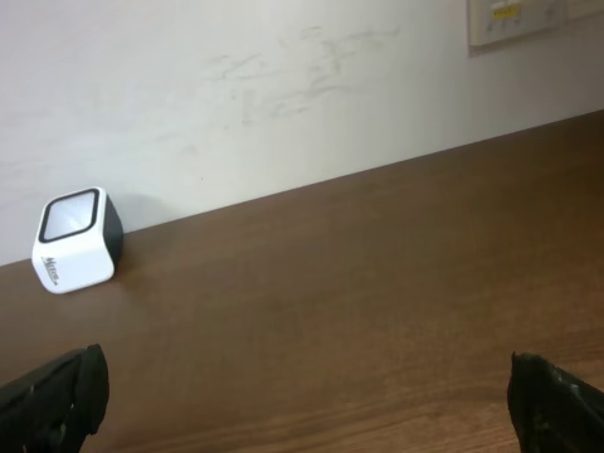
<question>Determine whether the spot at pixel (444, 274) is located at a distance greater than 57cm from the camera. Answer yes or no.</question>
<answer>no</answer>
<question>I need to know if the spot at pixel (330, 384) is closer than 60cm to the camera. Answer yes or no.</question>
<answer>yes</answer>
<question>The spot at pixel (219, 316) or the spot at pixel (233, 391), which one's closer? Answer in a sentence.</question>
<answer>The spot at pixel (233, 391) is in front.</answer>
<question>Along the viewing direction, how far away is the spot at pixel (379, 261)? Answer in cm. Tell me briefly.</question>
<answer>About 42.7cm.</answer>
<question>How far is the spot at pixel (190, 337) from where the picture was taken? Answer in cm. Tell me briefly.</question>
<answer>About 38.6cm.</answer>
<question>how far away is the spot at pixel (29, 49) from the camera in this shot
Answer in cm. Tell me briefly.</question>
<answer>Estimated at 50.8cm.</answer>
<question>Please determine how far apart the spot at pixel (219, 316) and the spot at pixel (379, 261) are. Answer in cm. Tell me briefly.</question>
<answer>roughly 17.2cm</answer>
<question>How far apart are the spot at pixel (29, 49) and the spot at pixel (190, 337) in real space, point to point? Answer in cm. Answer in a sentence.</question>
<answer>The distance is about 42.5cm.</answer>
